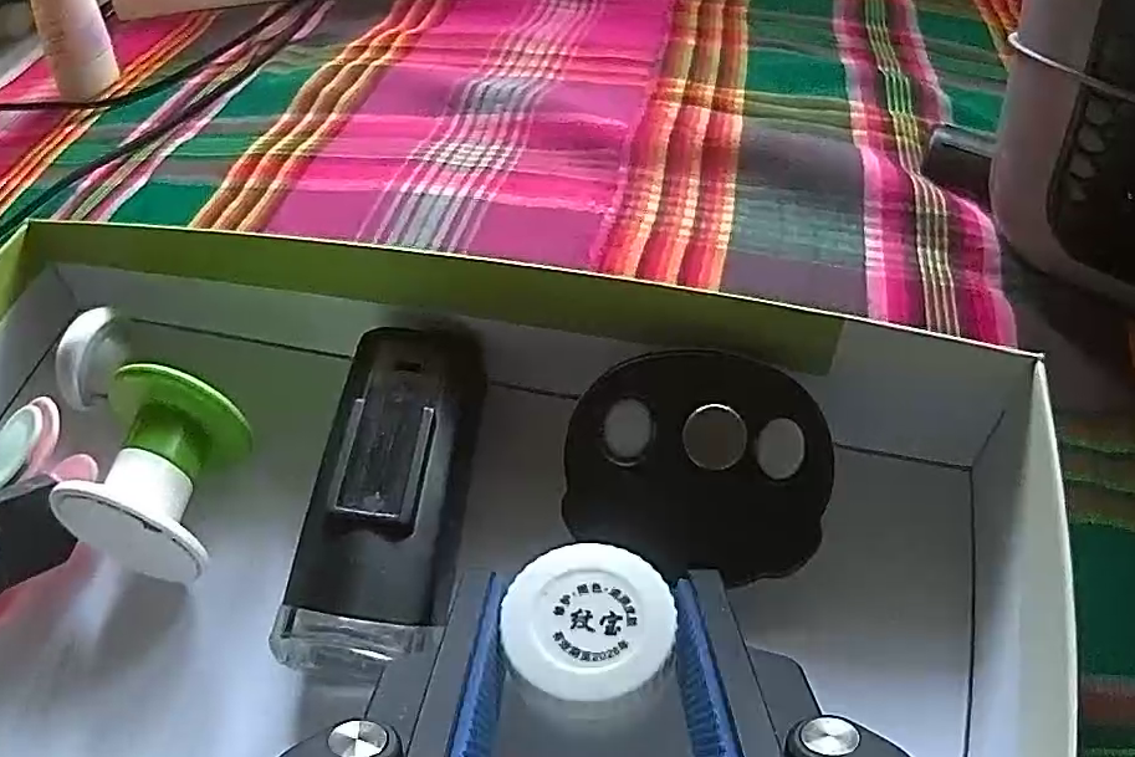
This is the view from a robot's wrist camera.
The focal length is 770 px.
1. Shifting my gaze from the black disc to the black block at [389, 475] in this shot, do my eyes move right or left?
Left
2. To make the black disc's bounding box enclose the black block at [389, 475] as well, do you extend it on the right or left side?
Left
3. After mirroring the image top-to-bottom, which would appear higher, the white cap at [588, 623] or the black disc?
The white cap
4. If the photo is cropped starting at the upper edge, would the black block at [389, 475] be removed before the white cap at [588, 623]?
Yes
